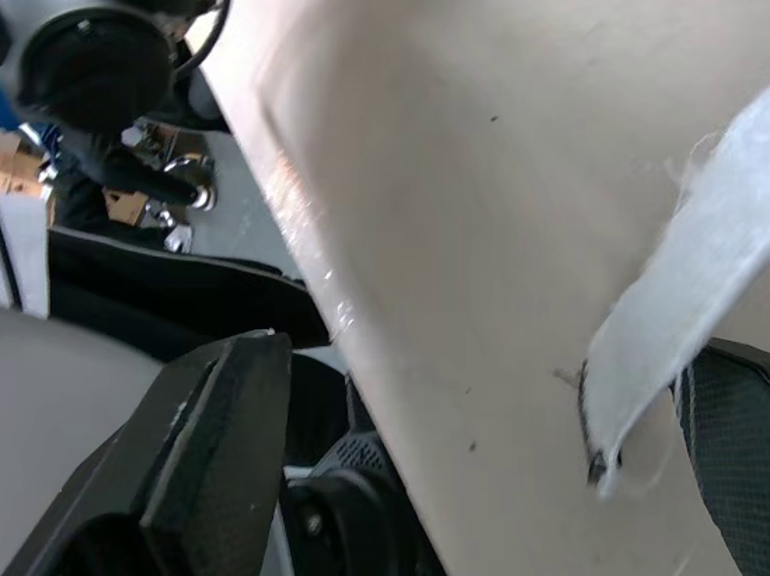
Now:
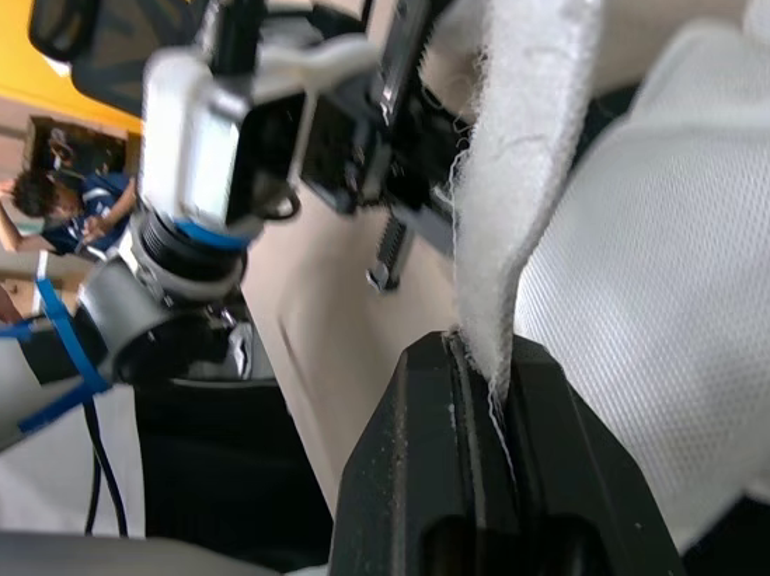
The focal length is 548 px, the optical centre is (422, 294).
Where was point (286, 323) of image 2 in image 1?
[271, 97]
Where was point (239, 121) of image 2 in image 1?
out of view
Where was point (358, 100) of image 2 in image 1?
out of view
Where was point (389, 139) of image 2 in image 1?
out of view
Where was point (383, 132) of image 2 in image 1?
out of view
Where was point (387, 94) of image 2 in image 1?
out of view
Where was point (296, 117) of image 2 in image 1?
out of view
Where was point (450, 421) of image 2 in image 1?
on the gripper
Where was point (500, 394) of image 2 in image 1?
on the gripper
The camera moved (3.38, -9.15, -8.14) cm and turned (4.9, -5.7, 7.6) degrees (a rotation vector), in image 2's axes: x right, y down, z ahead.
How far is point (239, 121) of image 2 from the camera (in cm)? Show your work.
Same point in image 1: out of view, so can't triangulate
Estimated depth: about 15.0 cm
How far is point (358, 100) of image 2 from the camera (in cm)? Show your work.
Same point in image 1: out of view, so can't triangulate
Estimated depth: about 18.7 cm
